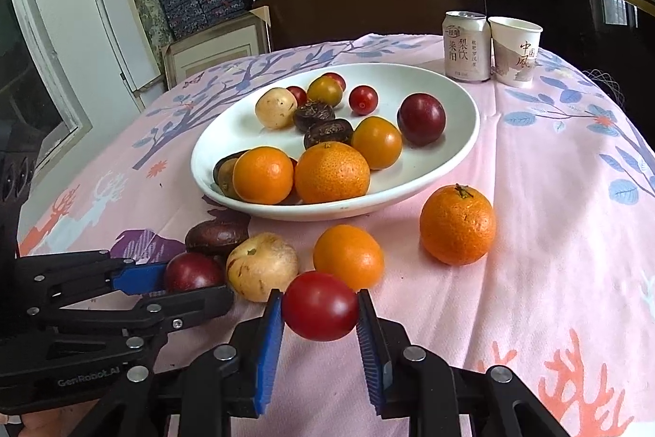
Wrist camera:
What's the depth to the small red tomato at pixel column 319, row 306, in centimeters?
10.6 centimeters
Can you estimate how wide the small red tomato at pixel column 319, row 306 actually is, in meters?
0.030 meters
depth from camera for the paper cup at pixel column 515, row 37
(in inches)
9.1 inches
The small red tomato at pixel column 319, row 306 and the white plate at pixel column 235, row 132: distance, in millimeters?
248 millimeters
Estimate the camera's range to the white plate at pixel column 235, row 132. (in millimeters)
296 millimeters
